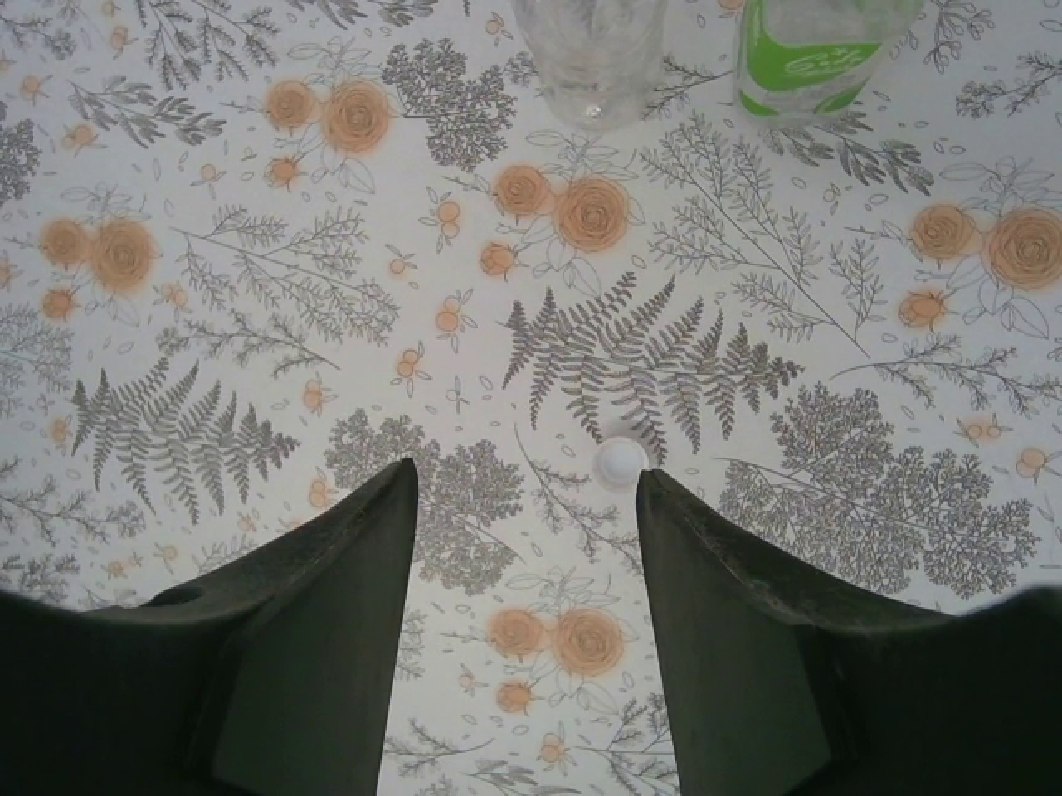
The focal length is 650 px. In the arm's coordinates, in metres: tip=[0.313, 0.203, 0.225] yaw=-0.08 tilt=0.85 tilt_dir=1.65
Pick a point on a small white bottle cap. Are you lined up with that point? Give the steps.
Small white bottle cap: at (621, 460)
Where the gripper would land if lowered vertically: (602, 416)
Gap right in the image ≈ 0.010 m
Gap up in the image ≈ -0.024 m
Image right, in the arm's axes = (cos(yaw), sin(yaw)) = (cos(-0.08), sin(-0.08)) = (0.997, -0.080)
Image up, in the arm's axes = (-sin(yaw), cos(yaw)) = (0.080, 0.997)
Move = gap right · image right + gap up · image up = 0.010 · (0.997, -0.080) + (-0.024) · (0.080, 0.997) = (0.008, -0.025) m
Goal = tip + move = (0.313, 0.203) + (0.008, -0.025) = (0.321, 0.178) m
Length of the move = √(0.008² + (-0.025)²) = 0.026 m
Lined up (within 0.02 m)? 0.026 ≥ 0.02, so no
